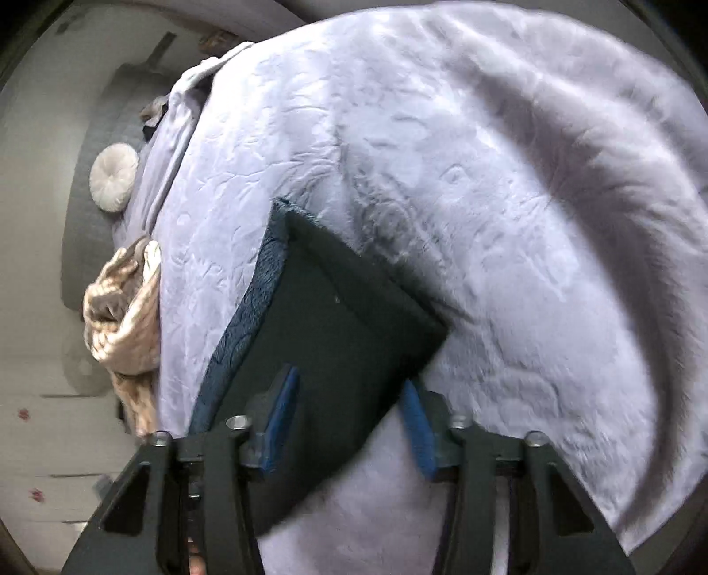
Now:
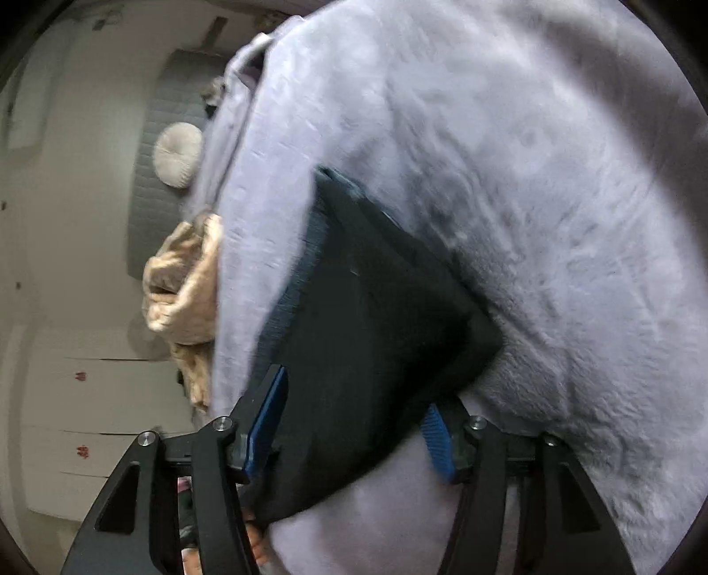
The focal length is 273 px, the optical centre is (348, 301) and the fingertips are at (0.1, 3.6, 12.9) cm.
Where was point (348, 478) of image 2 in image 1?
[324, 482]
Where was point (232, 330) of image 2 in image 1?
[180, 354]
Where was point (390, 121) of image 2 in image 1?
[336, 155]
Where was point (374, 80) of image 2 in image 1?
[322, 115]
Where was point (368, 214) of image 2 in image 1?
[336, 243]
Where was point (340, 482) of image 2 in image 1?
[317, 486]
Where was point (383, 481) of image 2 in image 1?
[363, 480]
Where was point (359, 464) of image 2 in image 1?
[336, 466]
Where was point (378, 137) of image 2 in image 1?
[324, 169]
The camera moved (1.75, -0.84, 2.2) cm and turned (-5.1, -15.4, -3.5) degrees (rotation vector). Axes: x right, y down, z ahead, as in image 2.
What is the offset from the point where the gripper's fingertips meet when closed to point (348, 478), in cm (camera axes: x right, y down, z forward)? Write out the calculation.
Same point in image 1: (324, 482)
Lens distortion: too large to triangulate
Depth by eye ~ 12.8 cm
Right of the camera ~ 0.0 cm
Down from the camera ~ 9.8 cm
Offset = (right, down, depth) - fingertips = (0.0, 9.8, 12.8) - (0.1, 3.6, 12.9) = (-0.1, 6.2, -0.1) cm
Is that point where the fingertips would close? no
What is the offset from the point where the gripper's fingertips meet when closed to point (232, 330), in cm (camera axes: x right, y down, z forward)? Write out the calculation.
Same point in image 1: (180, 354)
Lens distortion: too large to triangulate
Depth by eye ~ 34.1 cm
Right of the camera ~ -15.5 cm
Down from the camera ~ 3.9 cm
Offset = (right, down, depth) - fingertips = (-15.5, 3.9, 34.1) - (0.1, 3.6, 12.9) = (-15.6, 0.3, 21.2) cm
Is that point where the fingertips would close? no
